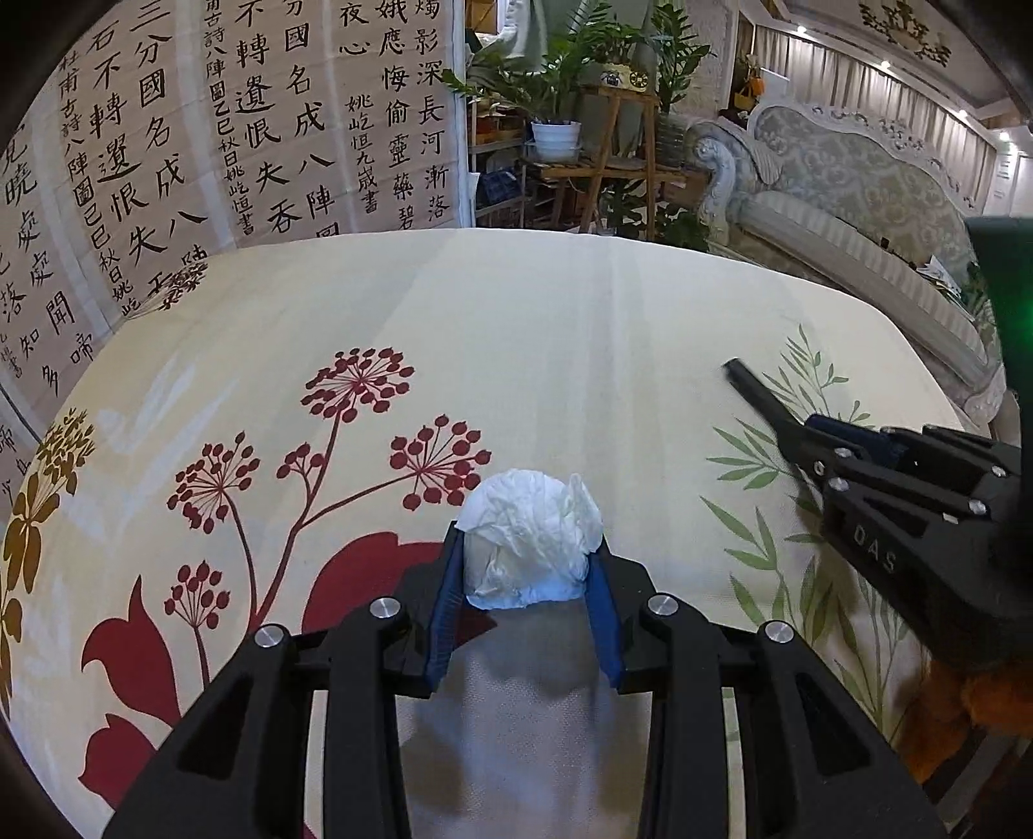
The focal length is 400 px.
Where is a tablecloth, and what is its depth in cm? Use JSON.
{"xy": [549, 336], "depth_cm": 20.3}
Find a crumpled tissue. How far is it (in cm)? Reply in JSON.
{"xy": [530, 539], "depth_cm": 9.7}
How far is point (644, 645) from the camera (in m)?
0.068
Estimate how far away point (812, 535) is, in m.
0.128
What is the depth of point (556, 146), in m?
0.951
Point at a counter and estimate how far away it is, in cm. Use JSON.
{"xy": [517, 336], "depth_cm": 20.3}
